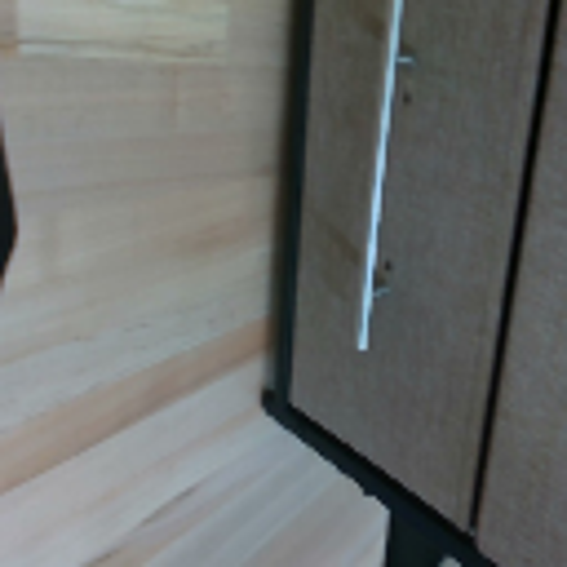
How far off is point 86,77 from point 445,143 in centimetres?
26.3

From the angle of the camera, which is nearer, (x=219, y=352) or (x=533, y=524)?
(x=533, y=524)

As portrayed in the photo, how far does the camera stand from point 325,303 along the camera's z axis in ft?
1.684

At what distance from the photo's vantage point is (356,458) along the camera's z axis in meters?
0.520

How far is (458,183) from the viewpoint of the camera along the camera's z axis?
413mm

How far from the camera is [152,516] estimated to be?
49.8 centimetres

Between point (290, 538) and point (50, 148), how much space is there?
45.8 centimetres

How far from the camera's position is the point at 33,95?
357 mm

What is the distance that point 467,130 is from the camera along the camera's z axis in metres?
0.404

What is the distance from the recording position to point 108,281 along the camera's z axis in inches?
16.60

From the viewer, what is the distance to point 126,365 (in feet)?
1.468

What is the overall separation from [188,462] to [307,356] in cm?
13.7

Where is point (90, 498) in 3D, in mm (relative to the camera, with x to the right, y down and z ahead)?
(-156, 130, 444)

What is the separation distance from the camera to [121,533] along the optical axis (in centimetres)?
47.5

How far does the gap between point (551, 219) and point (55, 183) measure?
33.7cm

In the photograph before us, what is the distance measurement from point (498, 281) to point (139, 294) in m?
0.277

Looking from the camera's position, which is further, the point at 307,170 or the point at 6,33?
the point at 307,170

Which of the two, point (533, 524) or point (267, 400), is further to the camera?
point (267, 400)

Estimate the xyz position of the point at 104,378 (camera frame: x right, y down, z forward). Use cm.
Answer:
(-14.2, 5.7, 43.4)

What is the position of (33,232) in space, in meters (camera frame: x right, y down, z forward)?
(-0.169, -0.025, 0.372)

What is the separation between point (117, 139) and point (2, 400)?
15.9 centimetres
